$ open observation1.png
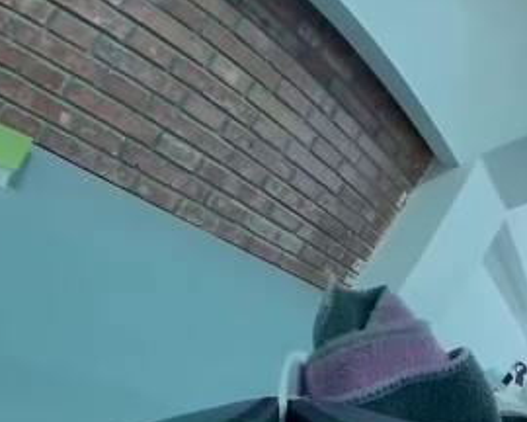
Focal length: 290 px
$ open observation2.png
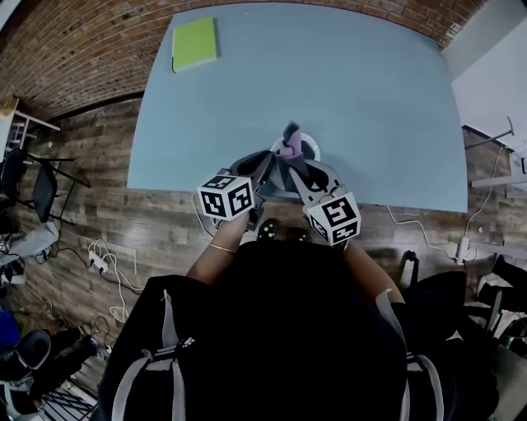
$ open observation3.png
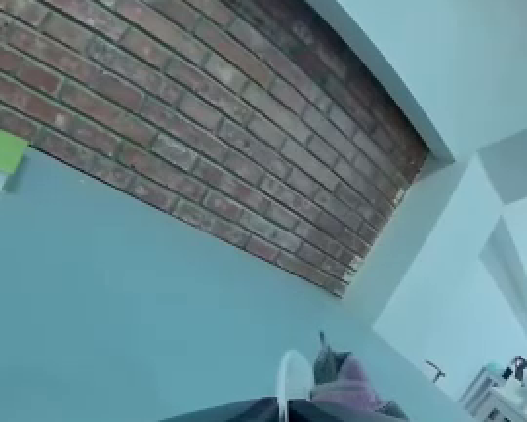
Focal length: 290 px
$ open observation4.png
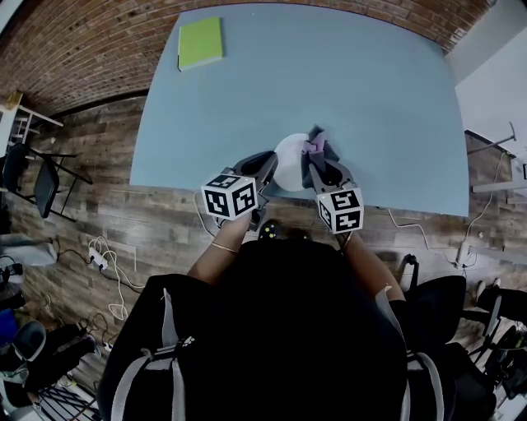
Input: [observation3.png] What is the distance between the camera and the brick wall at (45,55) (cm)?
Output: 56.3 centimetres.
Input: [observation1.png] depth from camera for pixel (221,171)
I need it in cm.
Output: 79.0 centimetres.
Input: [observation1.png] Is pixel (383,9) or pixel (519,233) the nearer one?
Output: Pixel (383,9).
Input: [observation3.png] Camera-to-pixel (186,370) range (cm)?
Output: 24.4 centimetres.
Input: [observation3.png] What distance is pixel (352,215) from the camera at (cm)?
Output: 101.2 centimetres.
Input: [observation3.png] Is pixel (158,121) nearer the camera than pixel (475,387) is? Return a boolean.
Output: True
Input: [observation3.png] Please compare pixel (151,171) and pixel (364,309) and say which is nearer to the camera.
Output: Pixel (151,171).
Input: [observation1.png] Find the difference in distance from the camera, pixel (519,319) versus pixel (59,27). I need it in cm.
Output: 156.8 centimetres.
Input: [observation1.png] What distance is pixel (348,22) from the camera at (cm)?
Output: 70.1 centimetres.
